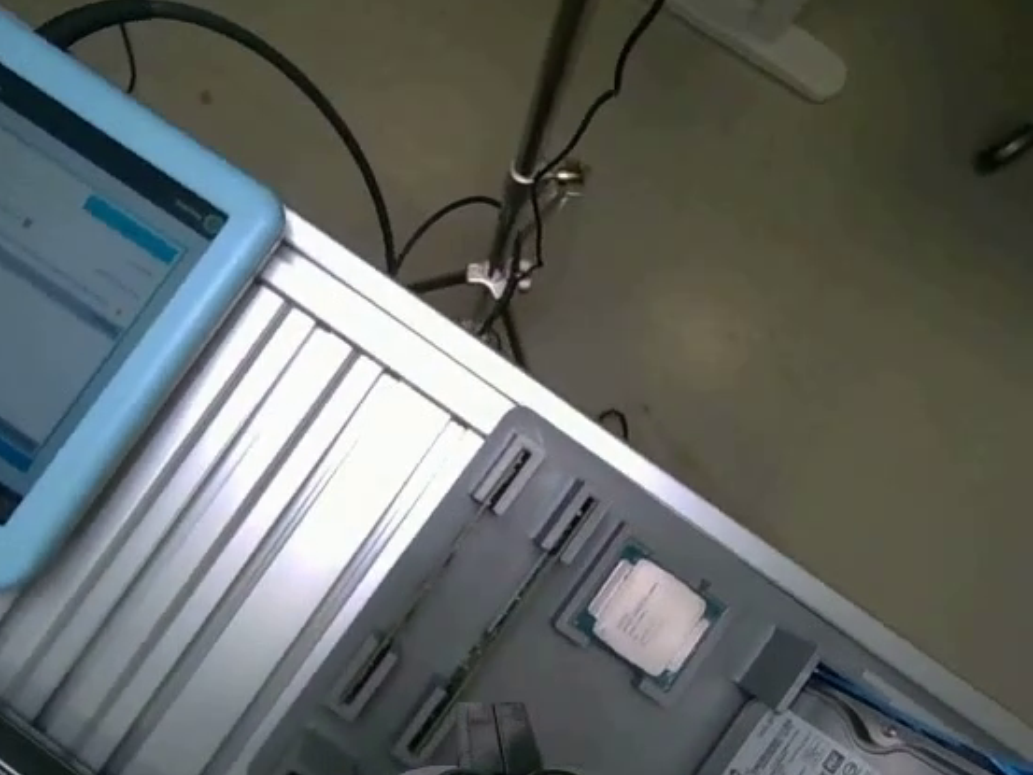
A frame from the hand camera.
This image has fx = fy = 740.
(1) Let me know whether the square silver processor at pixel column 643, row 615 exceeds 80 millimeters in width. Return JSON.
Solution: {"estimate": false}
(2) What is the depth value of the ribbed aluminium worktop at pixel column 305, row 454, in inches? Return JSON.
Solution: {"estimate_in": 13.8}
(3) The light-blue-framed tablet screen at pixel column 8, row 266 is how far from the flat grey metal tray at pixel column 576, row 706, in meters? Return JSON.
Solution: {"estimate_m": 0.321}
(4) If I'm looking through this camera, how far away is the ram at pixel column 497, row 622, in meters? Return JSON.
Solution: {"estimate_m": 0.330}
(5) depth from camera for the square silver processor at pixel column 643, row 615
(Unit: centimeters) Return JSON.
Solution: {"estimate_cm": 32.8}
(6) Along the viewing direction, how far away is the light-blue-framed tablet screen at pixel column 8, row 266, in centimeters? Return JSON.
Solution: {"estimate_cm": 31.7}
